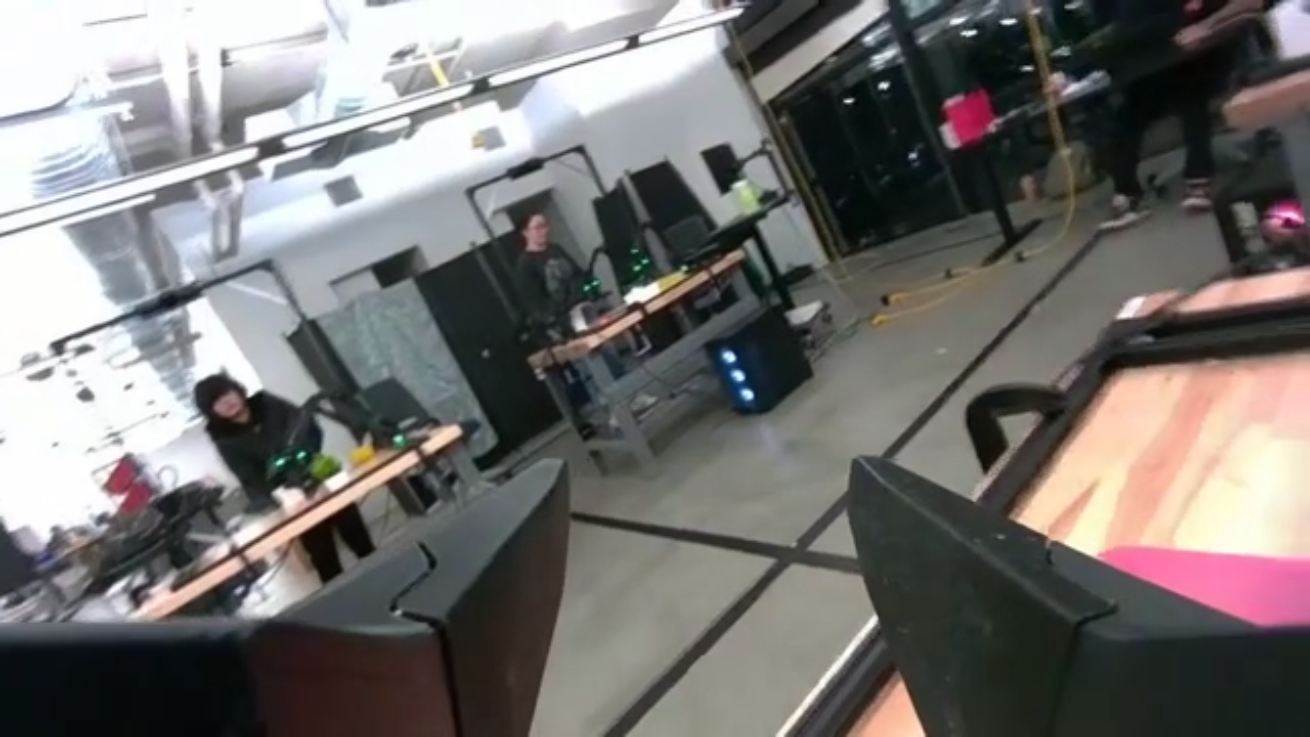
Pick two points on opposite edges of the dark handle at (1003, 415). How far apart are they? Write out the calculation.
Physical size ~ 8.5 cm
Edges: (973, 441), (1041, 385)
Apparent size = sqrt((1041 - 973)**2 + (441 - 385)**2) = 88 px
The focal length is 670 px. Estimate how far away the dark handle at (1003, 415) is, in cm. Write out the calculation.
Distance = focal length * physical size / apparent size = 670 * 8.5 / 88 = 64.7 cm
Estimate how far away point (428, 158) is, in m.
4.892
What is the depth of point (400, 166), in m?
4.809
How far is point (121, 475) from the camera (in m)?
3.654
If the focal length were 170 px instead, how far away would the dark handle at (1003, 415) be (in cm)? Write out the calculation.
Distance = focal length * physical size / apparent size = 170 * 8.5 / 88 = 16.4 cm
